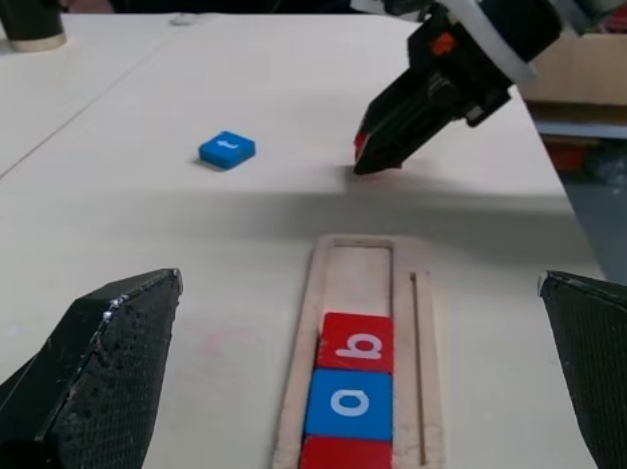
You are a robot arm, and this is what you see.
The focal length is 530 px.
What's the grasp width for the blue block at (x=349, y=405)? 0.030 meters
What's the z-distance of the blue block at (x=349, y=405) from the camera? 0.193 meters
